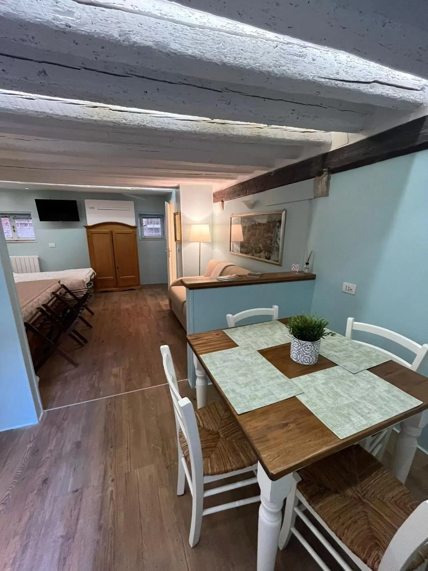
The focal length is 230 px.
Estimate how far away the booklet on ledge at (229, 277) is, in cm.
223.2
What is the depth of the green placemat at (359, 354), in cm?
129.6
